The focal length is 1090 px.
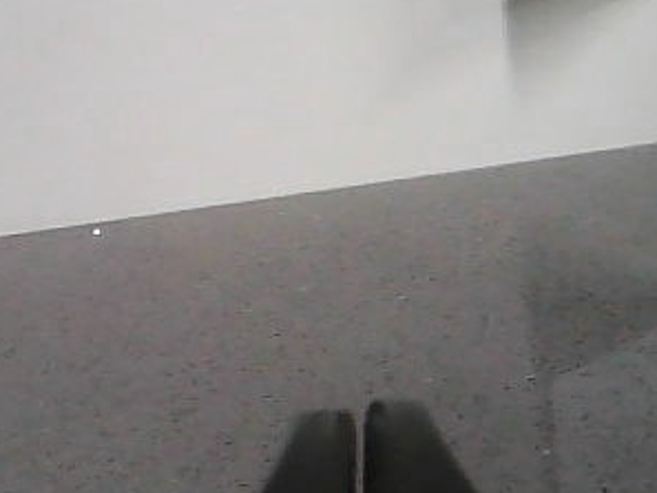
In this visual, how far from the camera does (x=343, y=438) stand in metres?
0.10

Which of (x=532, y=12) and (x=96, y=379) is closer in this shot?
(x=96, y=379)

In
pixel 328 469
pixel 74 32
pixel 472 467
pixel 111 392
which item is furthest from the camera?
pixel 74 32

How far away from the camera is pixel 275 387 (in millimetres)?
434

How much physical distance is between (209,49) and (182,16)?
0.081ft

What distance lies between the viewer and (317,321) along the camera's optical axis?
1.610 ft

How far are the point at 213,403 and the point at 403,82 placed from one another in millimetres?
291

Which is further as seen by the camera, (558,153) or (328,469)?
(558,153)

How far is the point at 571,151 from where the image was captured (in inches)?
26.44

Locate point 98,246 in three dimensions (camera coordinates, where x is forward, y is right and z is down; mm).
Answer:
(625, -131, 0)

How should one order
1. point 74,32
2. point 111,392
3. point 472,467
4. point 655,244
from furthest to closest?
point 74,32 > point 655,244 > point 111,392 > point 472,467

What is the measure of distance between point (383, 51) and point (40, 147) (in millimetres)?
214

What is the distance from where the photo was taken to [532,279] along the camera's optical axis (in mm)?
502

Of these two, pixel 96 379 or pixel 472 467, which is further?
pixel 96 379

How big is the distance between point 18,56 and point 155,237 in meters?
0.13

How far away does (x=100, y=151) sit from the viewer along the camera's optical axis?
66.0cm

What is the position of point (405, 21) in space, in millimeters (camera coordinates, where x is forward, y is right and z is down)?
(639, 46, -134)

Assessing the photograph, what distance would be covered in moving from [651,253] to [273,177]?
249 millimetres

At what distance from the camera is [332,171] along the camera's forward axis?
67.1 centimetres

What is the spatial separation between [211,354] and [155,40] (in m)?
0.24

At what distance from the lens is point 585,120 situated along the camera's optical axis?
66.3cm

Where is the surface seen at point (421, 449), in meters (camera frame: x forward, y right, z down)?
(0.103, 0.009, 0.019)

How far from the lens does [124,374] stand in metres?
0.46
